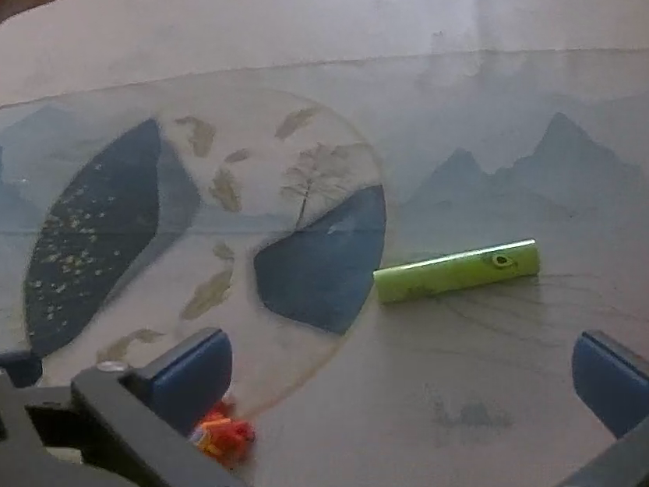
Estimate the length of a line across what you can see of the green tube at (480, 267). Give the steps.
Physical size ≈ 8.1 cm
Edges: (374, 288), (539, 256)
Size in pixels = √((539 − 374)² + (288 − 256)²) = 168 px
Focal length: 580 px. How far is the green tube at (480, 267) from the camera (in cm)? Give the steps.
Depth = focal length × physical size / size in pixels = 580 × 8.1 / 168 = 28.0 cm
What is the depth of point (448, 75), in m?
0.381
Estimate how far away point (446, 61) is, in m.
0.390
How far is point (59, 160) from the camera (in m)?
0.387
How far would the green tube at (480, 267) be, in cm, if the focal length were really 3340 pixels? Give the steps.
Depth = focal length × physical size / size in pixels = 3340 × 8.1 / 168 = 161.0 cm
